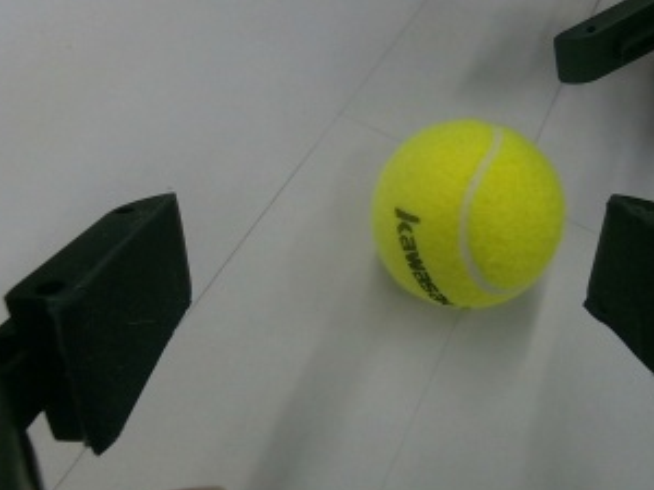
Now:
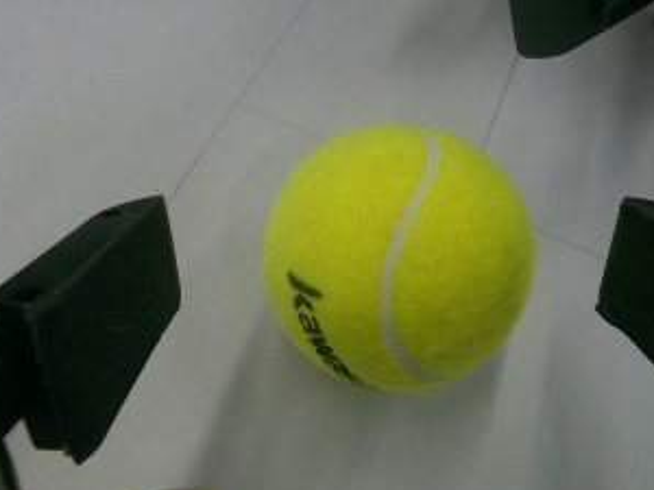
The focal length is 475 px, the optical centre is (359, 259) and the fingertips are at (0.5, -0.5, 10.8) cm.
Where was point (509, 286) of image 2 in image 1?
[546, 223]
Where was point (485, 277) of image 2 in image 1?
[530, 213]
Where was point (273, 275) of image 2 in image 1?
[382, 213]
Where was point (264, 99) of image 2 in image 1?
[361, 112]
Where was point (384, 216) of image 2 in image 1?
[465, 169]
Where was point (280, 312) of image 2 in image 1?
[381, 245]
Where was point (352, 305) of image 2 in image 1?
[440, 226]
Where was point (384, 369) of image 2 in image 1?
[457, 275]
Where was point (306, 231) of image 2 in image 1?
[410, 180]
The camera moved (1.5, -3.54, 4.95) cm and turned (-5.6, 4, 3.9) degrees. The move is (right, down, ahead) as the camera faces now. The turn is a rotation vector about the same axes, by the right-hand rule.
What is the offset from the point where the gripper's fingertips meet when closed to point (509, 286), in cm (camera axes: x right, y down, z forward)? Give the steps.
Match in image 1: (546, 223)
Lens distortion: small
Corrected for the turn = (546, 223) rotated by (5.6, -4, -3.9) degrees = (506, 166)
Shift in y = 166 - 286 = -120 px
Pixels from centre = 166 - 259 = -93 px
Depth = (focal length · move down - pixels from centre · move ahead) / shift = (475 · (-3.54) - (-93) · 4.95) / (-120) = (-1681.5 - (-460.35)) / (-120) = -1221.15 / (-120) = 10.2 cm
Right of the camera = (x - centre x) · depth / focal length = (509 - 359) · 10.2 / 475 = 3.2 cm
Down from the camera = (y - centre y) · depth / focal length = (286 - 259) · 10.2 / 475 = 0.6 cm
From the fingertips = (right, down, depth) - fingertips = (3.2, 0.6, 10.2) - (0.5, -0.5, 10.8) = (2.7, 1.1, -0.6) cm
Is that point where the fingertips would close? maybe
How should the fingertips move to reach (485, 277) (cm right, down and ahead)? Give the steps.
Match in image 1: (530, 213)
Lens distortion: small
Corrected for the turn = (530, 213) rotated by (5.6, -4, -3.9) degrees = (491, 157)
Shift in y = 157 - 277 = -120 px
Pixels from centre = 157 - 259 = -102 px
Depth = (focal length · move down - pixels from centre · move ahead) / shift = (475 · (-3.54) - (-102) · 4.95) / (-120) = (-1681.5 - (-504.9)) / (-120) = -1176.6 / (-120) = 9.8 cm
Right of the camera = (x - centre x) · depth / focal length = (485 - 359) · 9.8 / 475 = 2.6 cm
Down from the camera = (y - centre y) · depth / focal length = (277 - 259) · 9.8 / 475 = 0.4 cm
From the fingertips = (right, down, depth) - fingertips = (2.6, 0.4, 9.8) - (0.5, -0.5, 10.8) = (2.1, 0.9, -1.0) cm
Is that point where the fingertips would close? maybe
